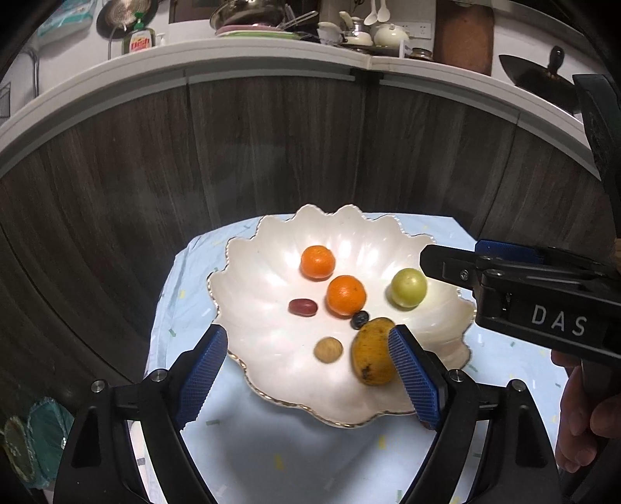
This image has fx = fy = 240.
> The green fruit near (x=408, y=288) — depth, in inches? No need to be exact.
10 in
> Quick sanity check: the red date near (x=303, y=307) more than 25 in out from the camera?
no
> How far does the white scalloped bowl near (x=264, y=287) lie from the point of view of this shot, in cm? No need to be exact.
29 cm
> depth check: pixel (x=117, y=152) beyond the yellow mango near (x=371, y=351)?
yes
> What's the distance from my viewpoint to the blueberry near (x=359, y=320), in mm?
251 mm
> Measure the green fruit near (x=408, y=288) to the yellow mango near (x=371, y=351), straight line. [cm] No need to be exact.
9 cm
